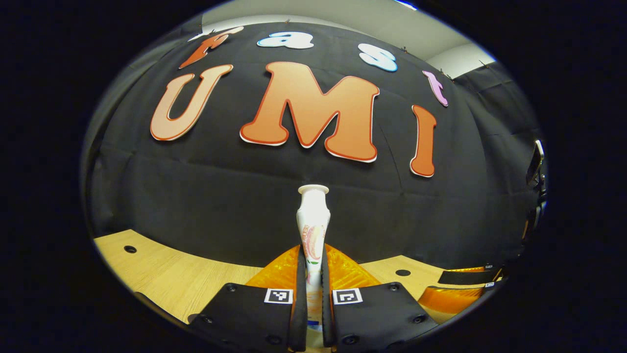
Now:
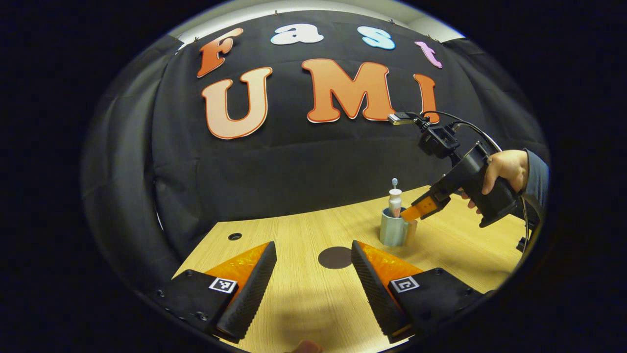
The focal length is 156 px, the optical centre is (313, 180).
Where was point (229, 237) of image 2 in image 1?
[125, 247]
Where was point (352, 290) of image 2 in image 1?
out of view
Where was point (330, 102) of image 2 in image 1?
[279, 117]
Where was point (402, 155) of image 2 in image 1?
[373, 213]
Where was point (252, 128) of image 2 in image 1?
[177, 132]
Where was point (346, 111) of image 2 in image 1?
[298, 133]
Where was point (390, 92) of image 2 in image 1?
[374, 121]
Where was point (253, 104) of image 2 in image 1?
[192, 103]
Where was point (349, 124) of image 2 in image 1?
[300, 156]
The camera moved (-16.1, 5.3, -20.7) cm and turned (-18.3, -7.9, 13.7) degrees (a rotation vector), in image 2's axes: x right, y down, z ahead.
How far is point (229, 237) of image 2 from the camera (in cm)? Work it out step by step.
Match in image 1: (125, 247)
Lens distortion: too large to triangulate
Depth by eye ≈ 49.6 cm
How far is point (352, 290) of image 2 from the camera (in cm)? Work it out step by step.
Match in image 1: out of view, so can't triangulate
Depth by eye ≈ 25.1 cm
